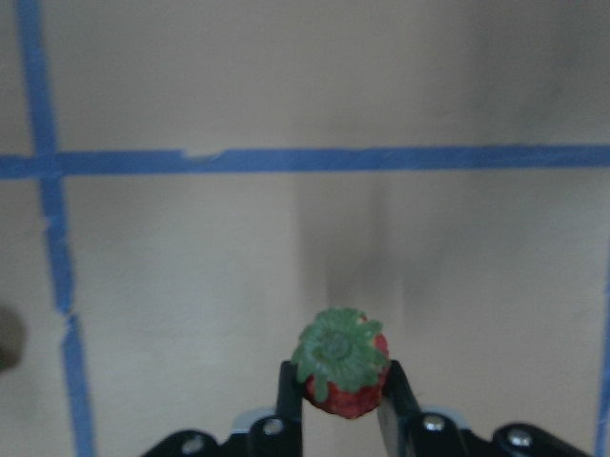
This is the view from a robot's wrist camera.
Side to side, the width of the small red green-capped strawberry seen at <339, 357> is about 0.03 metres.
